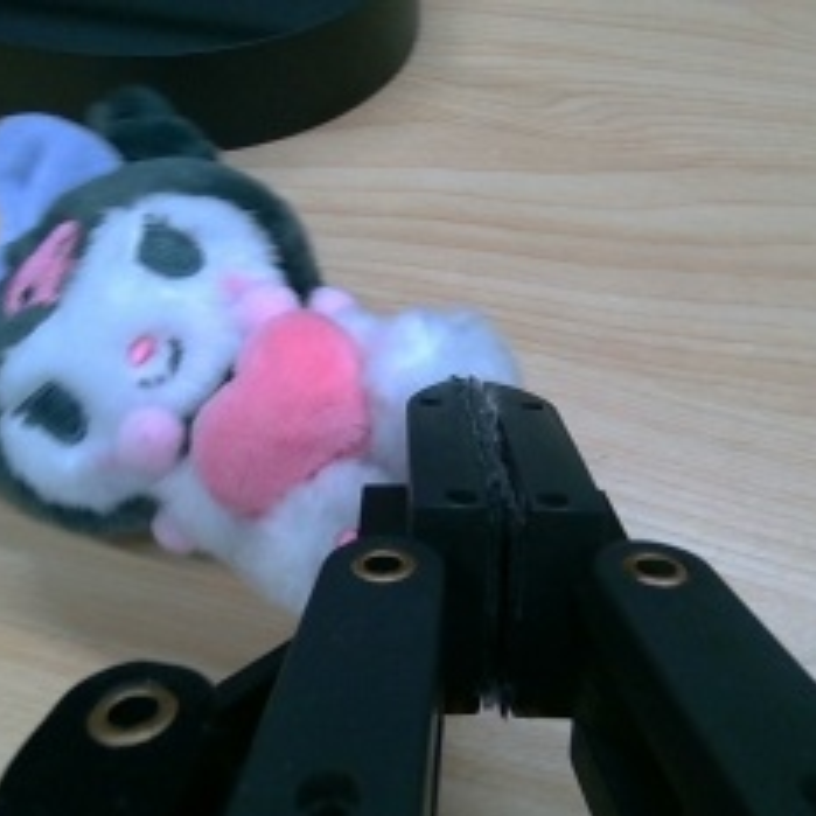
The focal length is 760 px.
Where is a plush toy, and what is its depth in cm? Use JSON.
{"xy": [159, 390], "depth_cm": 12.0}
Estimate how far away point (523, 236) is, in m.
0.200
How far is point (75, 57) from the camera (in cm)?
19.5
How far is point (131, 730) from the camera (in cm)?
5.7
